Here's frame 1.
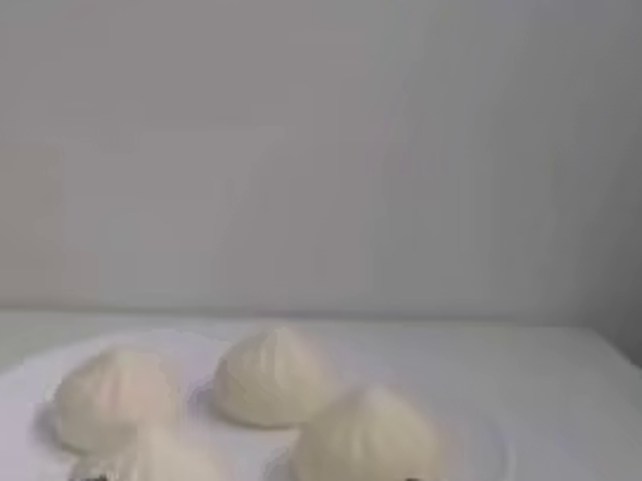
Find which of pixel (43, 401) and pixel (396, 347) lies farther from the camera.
Pixel (396, 347)
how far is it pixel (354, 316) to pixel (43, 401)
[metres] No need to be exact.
0.31m
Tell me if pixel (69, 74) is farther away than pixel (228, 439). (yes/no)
Yes
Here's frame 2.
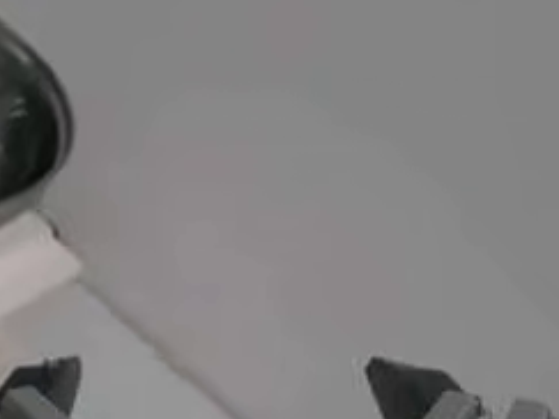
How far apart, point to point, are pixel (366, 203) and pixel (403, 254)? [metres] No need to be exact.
0.04m
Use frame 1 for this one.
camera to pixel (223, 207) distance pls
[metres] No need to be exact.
0.67m
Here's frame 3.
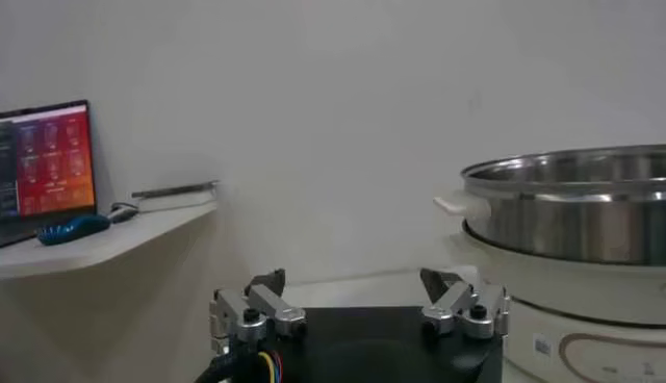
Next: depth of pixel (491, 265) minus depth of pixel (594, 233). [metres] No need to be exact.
0.09m
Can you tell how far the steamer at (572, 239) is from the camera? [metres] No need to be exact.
0.30m
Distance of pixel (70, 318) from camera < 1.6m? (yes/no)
Yes
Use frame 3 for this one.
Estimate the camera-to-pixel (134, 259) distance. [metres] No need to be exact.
0.74m
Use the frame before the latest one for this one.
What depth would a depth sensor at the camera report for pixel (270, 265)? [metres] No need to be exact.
0.58m
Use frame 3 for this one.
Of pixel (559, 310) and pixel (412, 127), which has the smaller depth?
Pixel (559, 310)
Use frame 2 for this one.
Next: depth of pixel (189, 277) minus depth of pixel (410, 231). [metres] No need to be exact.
0.10m
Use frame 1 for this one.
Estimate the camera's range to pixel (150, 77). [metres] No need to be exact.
0.65m
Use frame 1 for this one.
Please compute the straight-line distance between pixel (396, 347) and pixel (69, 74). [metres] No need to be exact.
0.35m
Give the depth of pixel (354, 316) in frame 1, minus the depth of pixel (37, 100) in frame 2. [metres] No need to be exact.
0.24m
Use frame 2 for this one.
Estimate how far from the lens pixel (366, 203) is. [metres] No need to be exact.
0.53m
